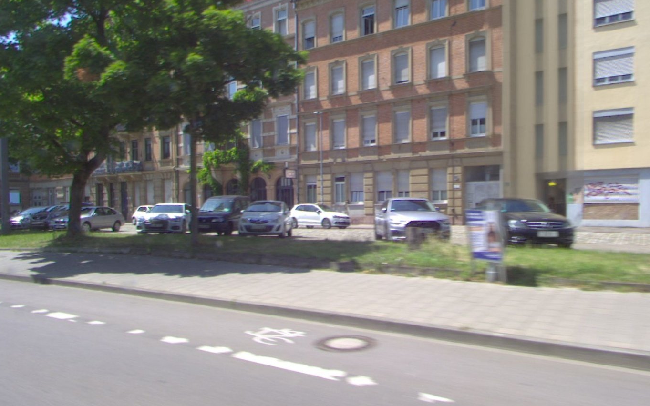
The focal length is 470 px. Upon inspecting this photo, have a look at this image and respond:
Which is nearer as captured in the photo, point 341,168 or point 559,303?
point 559,303

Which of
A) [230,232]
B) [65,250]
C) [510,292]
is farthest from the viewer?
[230,232]

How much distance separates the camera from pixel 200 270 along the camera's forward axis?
438 inches

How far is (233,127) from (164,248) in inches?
166

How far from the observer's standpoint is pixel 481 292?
7.34 m

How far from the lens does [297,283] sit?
896 cm

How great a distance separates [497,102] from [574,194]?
17.4 metres

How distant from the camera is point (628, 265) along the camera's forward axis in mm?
8382

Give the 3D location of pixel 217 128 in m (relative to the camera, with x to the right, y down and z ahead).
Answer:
(-3.52, -2.34, 15.86)

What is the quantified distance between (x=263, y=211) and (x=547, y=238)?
1084cm

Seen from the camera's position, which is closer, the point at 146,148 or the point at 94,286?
the point at 94,286

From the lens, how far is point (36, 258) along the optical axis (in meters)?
15.2

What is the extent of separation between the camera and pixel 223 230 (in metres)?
19.4

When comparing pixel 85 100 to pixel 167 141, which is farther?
pixel 167 141

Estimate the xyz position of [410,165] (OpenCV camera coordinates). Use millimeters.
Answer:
(5151, -2193, 27775)

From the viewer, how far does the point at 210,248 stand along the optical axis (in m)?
13.7

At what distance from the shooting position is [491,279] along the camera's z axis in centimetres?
787

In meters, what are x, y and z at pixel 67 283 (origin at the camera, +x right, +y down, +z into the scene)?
(-5.79, 1.76, 11.07)

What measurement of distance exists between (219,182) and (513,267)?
31390 mm

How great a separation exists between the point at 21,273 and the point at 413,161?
2033 centimetres

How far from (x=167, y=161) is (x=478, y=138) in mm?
27284

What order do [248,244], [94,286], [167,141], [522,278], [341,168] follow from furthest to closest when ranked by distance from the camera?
[167,141] > [341,168] > [248,244] > [94,286] > [522,278]

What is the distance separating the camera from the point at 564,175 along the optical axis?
22852 mm
